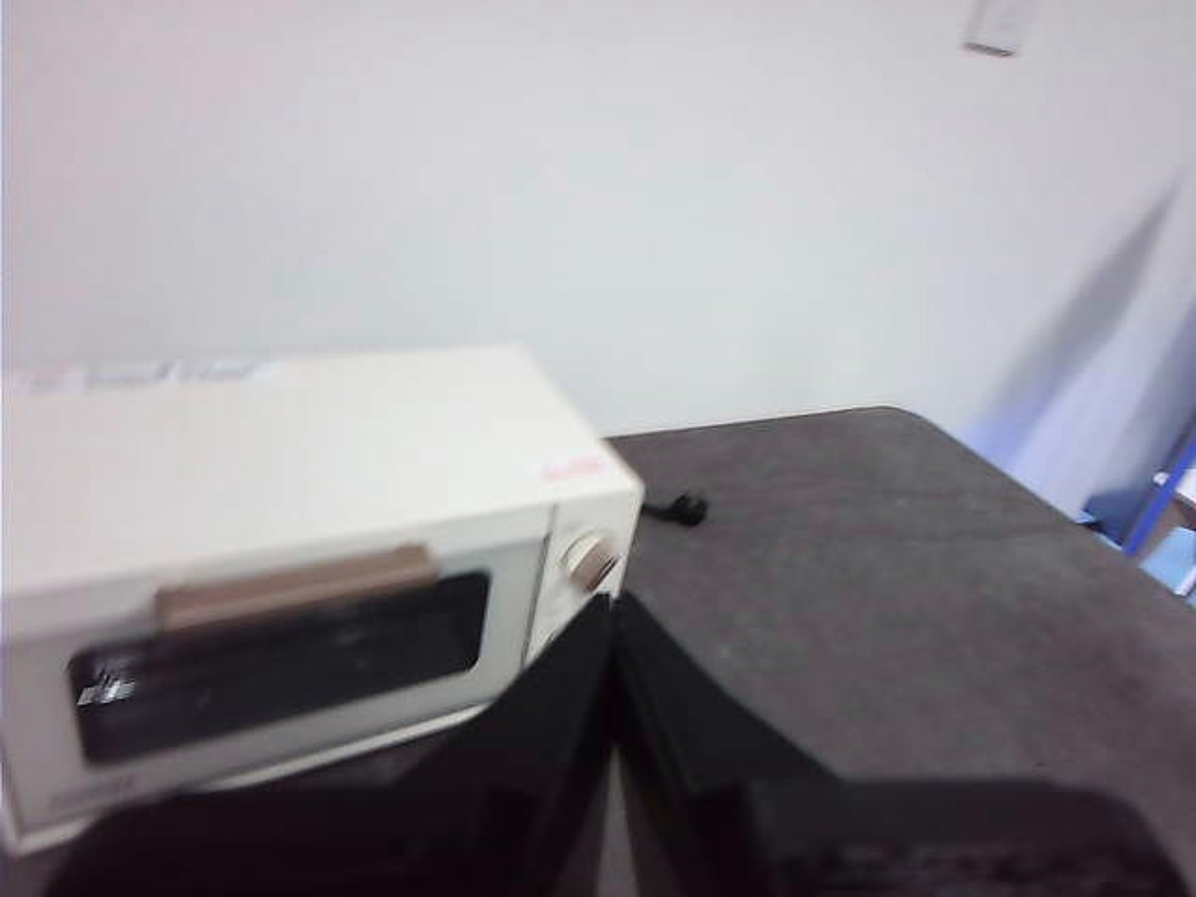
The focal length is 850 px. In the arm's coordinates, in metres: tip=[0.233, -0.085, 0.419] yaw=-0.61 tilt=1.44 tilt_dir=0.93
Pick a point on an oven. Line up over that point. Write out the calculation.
Oven: at (283, 563)
Spot straight below the gripper: below the picture
Offset right in the picture ≈ -0.136 m
Offset up in the picture ≈ 0.261 m
Picture right, in the arm's axes = (cos(yaw), sin(yaw)) = (cos(-0.61), sin(-0.61)) = (0.820, -0.573)
Picture up, in the arm's axes = (-sin(yaw), cos(yaw)) = (0.573, 0.820)
Move = offset right × picture right + offset up × picture up = -0.136 × (0.820, -0.573) + 0.261 × (0.573, 0.820) = (0.038, 0.292) m
Target = tip + move = (0.233, -0.085) + (0.038, 0.292) = (0.271, 0.207) m
Distance to move = √(0.038² + 0.292²) = 0.294 m
Lined up before the move (within 0.02 m)? 0.294 ≥ 0.02, so no
